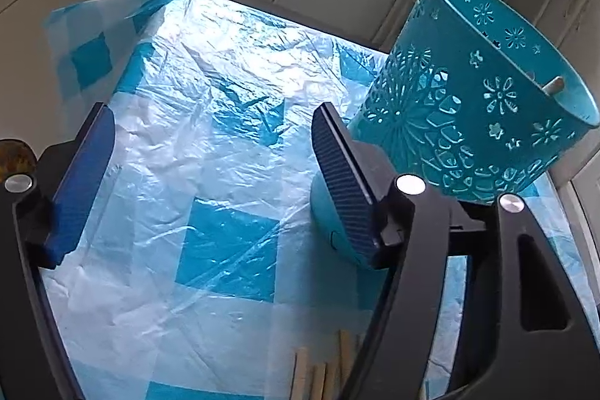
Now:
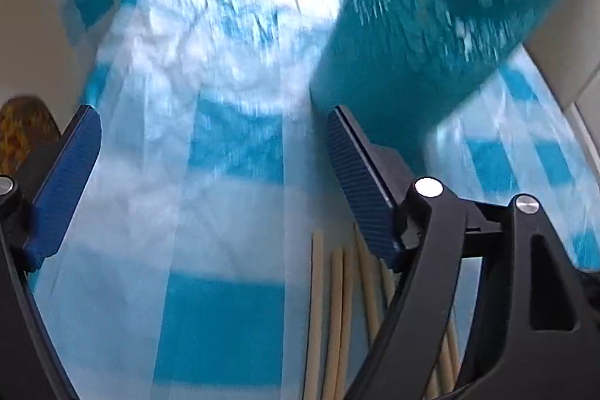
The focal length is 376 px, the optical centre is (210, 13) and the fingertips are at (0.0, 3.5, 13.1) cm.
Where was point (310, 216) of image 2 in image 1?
[296, 333]
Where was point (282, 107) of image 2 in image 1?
[280, 213]
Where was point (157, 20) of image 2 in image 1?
[156, 110]
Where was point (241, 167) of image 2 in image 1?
[232, 280]
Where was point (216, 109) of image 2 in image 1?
[211, 215]
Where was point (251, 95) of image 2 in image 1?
[249, 199]
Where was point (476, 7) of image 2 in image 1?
[504, 150]
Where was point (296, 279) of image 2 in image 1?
[276, 391]
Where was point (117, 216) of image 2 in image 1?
[101, 325]
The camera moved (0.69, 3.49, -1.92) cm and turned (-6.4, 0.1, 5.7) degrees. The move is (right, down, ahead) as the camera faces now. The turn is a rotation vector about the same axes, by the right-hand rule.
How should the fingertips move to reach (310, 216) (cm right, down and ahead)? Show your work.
Same point in image 1: (296, 333)
Lens distortion: too large to triangulate
Depth by eye ≈ 17.4 cm
Right of the camera ≈ 5.3 cm
Down from the camera ≈ 10.8 cm
Offset = (right, down, depth) - fingertips = (5.3, 10.8, 17.4) - (0.0, 3.5, 13.1) = (5.3, 7.3, 4.3) cm
Would the fingertips close on that exact spot? no
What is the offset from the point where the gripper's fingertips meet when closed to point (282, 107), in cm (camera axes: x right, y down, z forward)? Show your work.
Same point in image 1: (280, 213)
Lens distortion: too large to triangulate
Depth by eye ≈ 23.2 cm
Right of the camera ≈ 4.6 cm
Down from the camera ≈ 6.0 cm
Offset = (right, down, depth) - fingertips = (4.6, 6.0, 23.2) - (0.0, 3.5, 13.1) = (4.6, 2.5, 10.1) cm
Would the fingertips close on that exact spot? no
